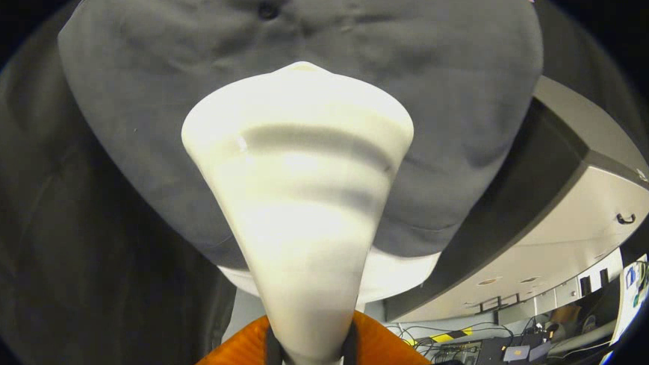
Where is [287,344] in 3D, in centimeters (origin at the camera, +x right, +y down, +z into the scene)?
(-1.6, 8.1, 8.4)

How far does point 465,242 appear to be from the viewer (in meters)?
0.270

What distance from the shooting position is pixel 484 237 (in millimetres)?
230

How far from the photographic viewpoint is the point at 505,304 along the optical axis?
18.59 inches

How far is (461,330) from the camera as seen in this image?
0.746 metres

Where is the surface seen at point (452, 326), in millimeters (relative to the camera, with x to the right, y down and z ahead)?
(571, 675, 764)

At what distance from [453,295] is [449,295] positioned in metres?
0.013

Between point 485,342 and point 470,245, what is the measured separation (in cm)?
61.2

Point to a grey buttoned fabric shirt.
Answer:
(410,33)

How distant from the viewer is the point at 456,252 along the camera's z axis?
0.295 m

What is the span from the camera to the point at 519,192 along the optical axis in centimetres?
16.8

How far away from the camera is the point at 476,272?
0.262 m

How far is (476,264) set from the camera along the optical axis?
247 millimetres
